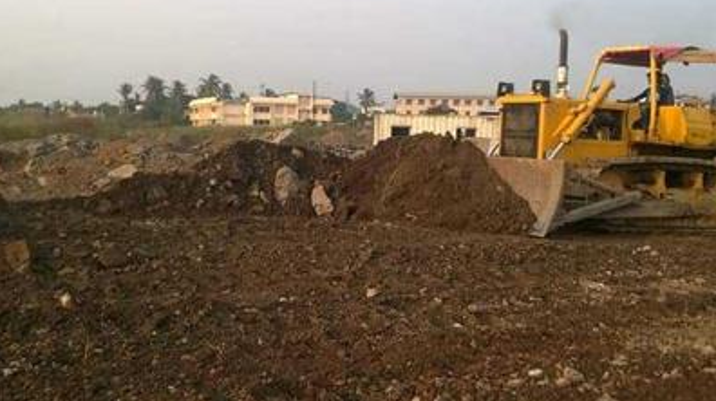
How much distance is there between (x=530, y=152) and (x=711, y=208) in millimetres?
2576

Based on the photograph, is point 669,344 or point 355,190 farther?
point 355,190

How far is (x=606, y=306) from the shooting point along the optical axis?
6.46 metres

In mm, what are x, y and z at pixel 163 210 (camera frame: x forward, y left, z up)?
(11462, 2617, -134)

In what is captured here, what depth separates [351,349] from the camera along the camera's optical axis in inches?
204

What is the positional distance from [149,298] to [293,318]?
1171 mm

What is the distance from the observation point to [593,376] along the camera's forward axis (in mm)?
4739

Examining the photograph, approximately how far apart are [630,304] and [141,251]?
4.30m

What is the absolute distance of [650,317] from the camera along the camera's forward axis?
20.2 ft

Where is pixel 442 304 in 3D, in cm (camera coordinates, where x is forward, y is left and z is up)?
(638, -62, -77)

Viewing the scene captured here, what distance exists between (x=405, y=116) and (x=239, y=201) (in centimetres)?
1470

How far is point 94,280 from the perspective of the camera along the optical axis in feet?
22.4

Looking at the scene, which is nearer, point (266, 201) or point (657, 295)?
point (657, 295)

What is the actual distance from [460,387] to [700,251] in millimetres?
5658

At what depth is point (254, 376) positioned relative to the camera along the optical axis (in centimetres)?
466

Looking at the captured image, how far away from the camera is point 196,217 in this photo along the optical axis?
1102 centimetres

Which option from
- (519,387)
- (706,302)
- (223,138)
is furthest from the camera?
(223,138)

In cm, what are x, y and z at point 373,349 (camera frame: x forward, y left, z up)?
(517, -9, -90)

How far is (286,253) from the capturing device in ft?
26.7

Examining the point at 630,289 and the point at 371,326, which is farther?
the point at 630,289

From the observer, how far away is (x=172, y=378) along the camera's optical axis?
15.2 feet

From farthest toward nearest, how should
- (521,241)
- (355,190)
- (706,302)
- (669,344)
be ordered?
(355,190) → (521,241) → (706,302) → (669,344)

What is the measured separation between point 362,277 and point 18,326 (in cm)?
284
